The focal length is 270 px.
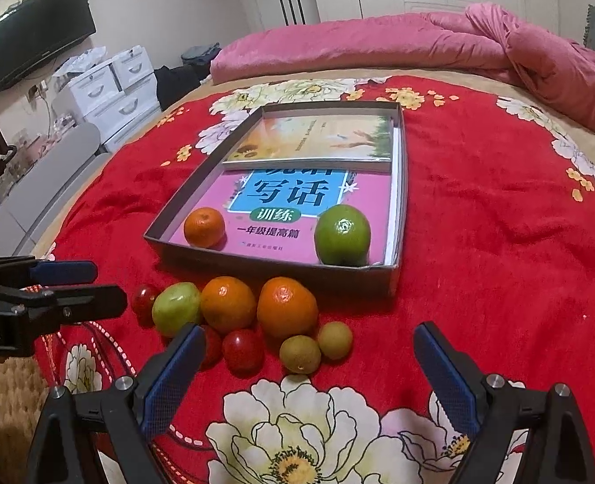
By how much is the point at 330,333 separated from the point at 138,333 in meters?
0.17

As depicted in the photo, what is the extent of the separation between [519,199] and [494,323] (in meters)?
0.14

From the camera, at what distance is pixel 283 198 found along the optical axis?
0.886ft

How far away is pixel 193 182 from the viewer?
294 mm

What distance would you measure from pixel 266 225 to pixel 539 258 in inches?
9.84

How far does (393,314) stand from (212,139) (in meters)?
0.38

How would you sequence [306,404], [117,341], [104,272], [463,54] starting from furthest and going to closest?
[463,54] > [104,272] > [117,341] > [306,404]

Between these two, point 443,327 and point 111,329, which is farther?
point 111,329

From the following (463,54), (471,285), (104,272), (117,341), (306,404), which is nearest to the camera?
(306,404)

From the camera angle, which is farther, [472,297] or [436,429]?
[472,297]

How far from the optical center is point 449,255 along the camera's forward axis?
0.612 ft

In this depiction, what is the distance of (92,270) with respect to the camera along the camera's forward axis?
0.17 metres

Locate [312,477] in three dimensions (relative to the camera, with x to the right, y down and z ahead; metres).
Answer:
(0.006, 0.134, 0.111)

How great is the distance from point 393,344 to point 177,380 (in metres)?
0.13

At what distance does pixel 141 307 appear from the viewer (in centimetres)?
20.2

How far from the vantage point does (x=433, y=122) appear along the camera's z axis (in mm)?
319

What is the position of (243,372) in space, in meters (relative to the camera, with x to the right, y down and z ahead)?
(-0.038, 0.089, 0.169)

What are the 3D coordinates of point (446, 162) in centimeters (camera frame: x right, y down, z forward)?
(16.3, -9.0, 25.8)

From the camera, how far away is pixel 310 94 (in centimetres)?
46.4

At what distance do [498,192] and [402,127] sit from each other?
0.445ft

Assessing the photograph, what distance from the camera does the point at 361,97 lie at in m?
0.41

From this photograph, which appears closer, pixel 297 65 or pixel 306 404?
pixel 306 404

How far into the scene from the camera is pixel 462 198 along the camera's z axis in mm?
219
